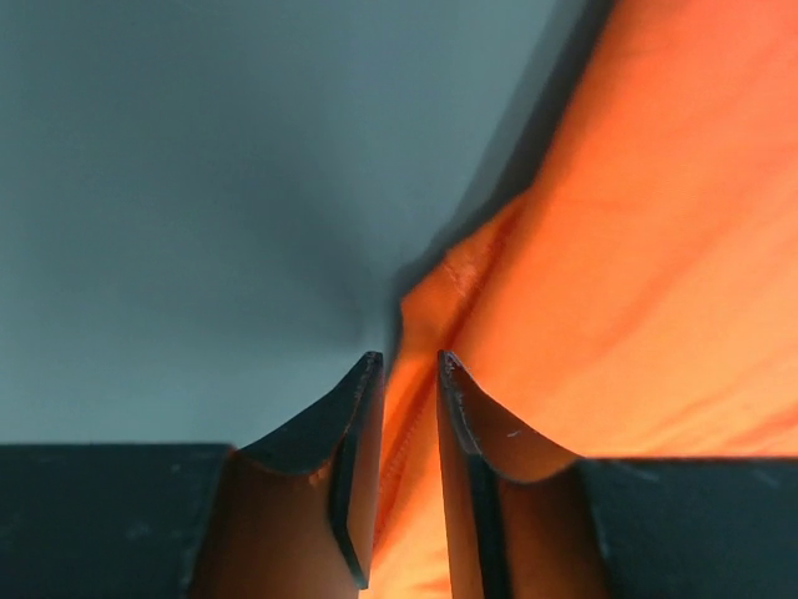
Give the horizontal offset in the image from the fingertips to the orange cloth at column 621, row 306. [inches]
3.0 inches to the right
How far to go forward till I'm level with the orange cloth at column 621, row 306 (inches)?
1.2 inches
